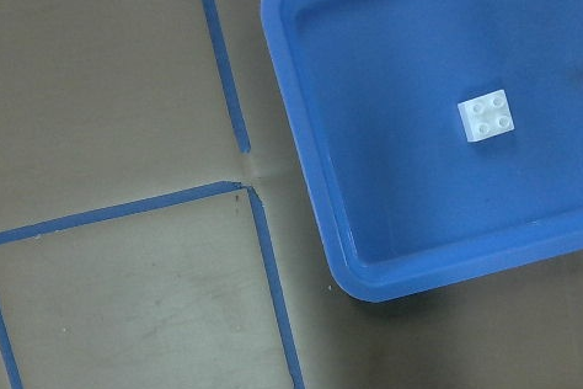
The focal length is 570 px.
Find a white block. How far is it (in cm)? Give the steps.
Pixel: (485, 115)
Opposite edges: (462, 123), (508, 109)
Size in pixels = sqrt((508 - 462)^2 + (123 - 109)^2) = 48 px
True size: about 3.6 cm
Distance from the camera = focal length * true size / size in pixels = 570 * 3.6 / 48 = 42.8 cm
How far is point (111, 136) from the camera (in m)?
0.468
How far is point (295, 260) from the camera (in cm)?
47.8
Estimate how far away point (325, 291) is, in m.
0.481
